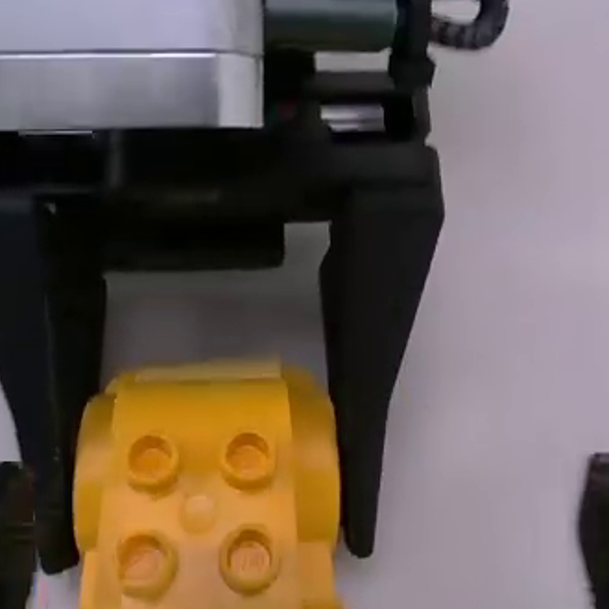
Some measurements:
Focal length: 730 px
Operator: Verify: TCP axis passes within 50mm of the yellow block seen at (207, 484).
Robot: Yes
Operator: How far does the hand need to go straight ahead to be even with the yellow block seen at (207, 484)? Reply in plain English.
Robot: Looking down the gripper's axis, the fingertips are behind the yellow block seen at (207, 484) by 2.3cm.
